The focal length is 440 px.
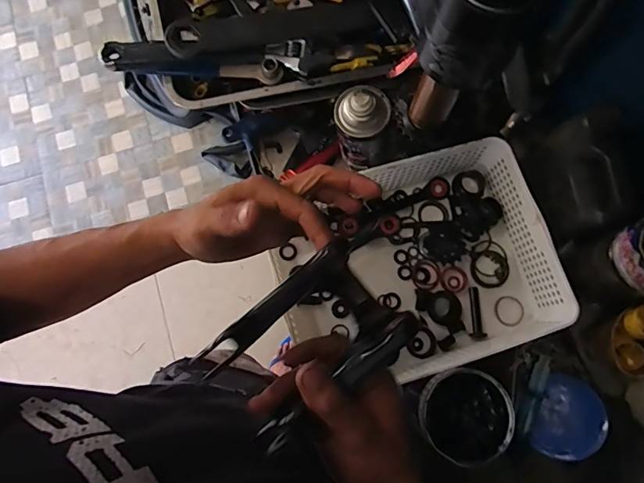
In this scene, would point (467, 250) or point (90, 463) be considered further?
point (467, 250)

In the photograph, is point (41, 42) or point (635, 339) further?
point (41, 42)

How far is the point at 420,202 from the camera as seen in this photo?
611mm

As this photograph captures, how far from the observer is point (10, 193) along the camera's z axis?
5.086ft

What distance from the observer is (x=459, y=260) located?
1.938ft

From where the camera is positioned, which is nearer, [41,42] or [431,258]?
[431,258]

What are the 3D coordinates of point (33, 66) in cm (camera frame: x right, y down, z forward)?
(-106.2, -64.7, 163.8)

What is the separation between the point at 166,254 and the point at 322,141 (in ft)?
1.11

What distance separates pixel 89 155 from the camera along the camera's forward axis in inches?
61.65

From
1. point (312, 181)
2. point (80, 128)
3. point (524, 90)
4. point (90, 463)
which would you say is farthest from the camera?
point (80, 128)

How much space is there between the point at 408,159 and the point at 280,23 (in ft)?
0.81

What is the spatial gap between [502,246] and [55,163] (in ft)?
5.05

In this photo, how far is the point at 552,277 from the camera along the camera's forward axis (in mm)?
540

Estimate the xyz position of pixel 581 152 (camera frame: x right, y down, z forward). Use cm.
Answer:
(28.2, -9.6, 48.2)

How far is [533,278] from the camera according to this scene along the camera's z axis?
0.57 m

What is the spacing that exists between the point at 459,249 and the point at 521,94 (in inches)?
9.10

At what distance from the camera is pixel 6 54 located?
165.3 cm

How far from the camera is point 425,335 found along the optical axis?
0.57 meters

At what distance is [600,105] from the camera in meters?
0.46

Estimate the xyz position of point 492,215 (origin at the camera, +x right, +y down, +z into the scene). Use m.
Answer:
(0.230, -0.035, 0.599)

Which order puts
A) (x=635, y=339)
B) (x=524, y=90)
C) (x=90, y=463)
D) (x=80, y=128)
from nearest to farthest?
(x=90, y=463) → (x=635, y=339) → (x=524, y=90) → (x=80, y=128)

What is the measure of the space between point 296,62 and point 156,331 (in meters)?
1.11

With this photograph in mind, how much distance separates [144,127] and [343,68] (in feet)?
3.93
